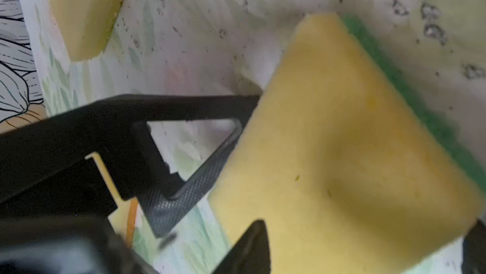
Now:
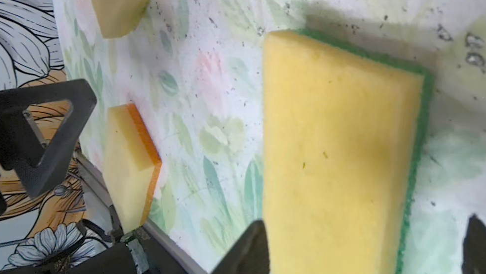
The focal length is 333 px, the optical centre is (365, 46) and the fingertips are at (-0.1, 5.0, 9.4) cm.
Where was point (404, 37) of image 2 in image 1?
[360, 18]
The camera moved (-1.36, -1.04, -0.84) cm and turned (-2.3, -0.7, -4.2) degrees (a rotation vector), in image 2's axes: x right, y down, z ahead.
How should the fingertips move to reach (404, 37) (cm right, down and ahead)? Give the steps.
In image 1: (360, 18)
Lens distortion: small
Corrected for the turn = (360, 18) rotated by (2.3, 0.7, 4.2) degrees = (367, 4)
Shift in x = 367 - 404 = -37 px
Pixels from centre = 367 - 365 = 2 px
Depth = (focal length * move right - pixels from centre * move ahead) / shift = (333 * (-1.36) - 2 * (-0.84)) / (-37) = (-452.88 - (-1.68)) / (-37) = -451.2 / (-37) = 12.2 cm
Right of the camera = (x - centre x) * depth / focal length = (404 - 365) * 12.2 / 333 = 1.4 cm
Down from the camera = (y - centre y) * depth / focal length = (37 - 46) * 12.2 / 333 = -0.3 cm
Offset = (right, down, depth) - fingertips = (1.4, -0.3, 12.2) - (-0.1, 5.0, 9.4) = (1.5, -5.3, 2.8) cm
Is that point where the fingertips would close? no
